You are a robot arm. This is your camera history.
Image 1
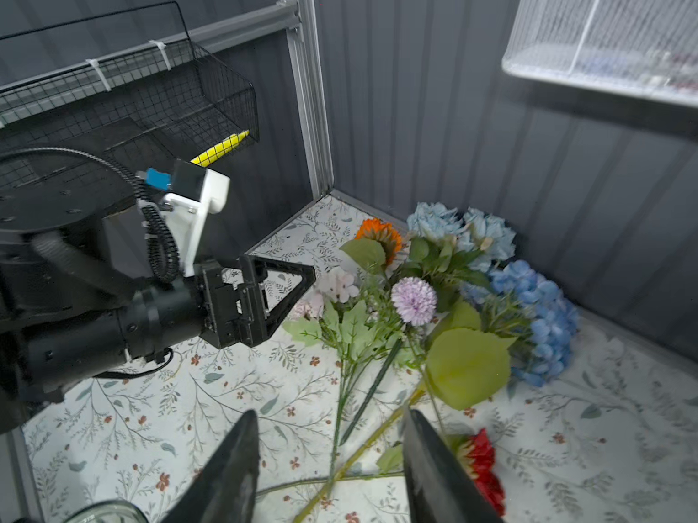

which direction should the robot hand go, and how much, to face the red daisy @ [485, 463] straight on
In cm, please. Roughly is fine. right by 17 cm, then down by 26 cm
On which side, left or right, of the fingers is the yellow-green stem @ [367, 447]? right
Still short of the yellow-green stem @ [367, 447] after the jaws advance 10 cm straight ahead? yes
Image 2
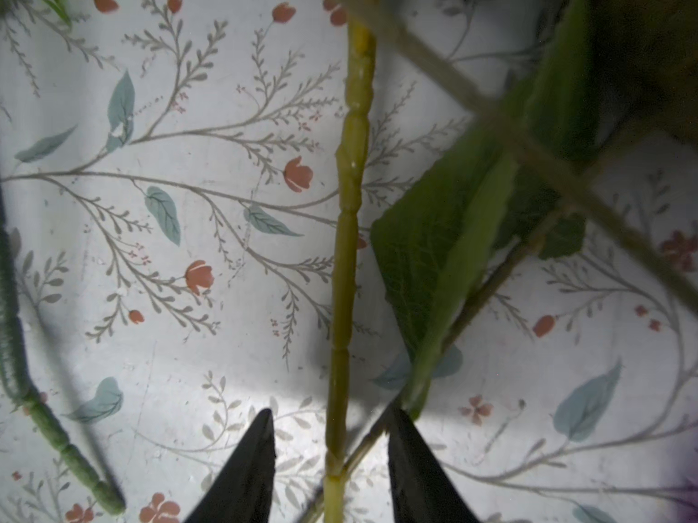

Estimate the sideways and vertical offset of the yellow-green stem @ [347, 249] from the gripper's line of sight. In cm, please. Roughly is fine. right by 1 cm, then up by 4 cm
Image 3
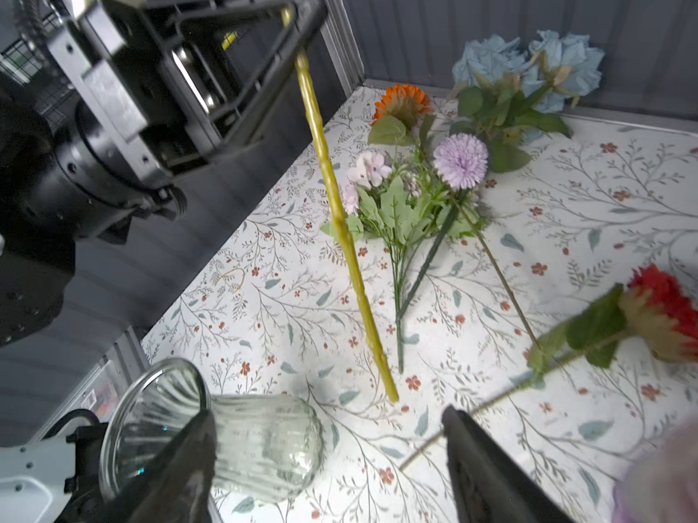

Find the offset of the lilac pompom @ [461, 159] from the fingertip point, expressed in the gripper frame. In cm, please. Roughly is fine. right by 15 cm, then up by 2 cm, then forward by 30 cm
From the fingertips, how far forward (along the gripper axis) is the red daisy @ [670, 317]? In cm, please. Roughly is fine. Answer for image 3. 14 cm
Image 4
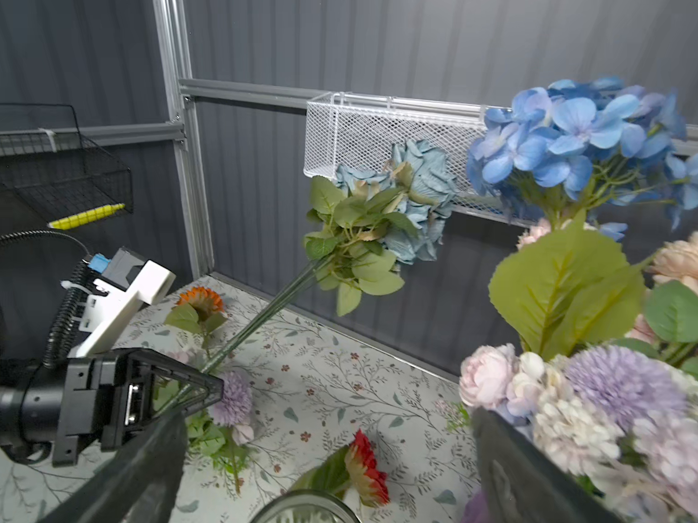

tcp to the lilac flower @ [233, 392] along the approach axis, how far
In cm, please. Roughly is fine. 22 cm
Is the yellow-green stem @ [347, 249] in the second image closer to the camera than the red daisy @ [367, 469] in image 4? yes
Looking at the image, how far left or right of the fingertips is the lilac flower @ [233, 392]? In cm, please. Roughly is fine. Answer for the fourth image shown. left by 13 cm
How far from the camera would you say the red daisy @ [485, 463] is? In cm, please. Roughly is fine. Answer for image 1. 33 cm
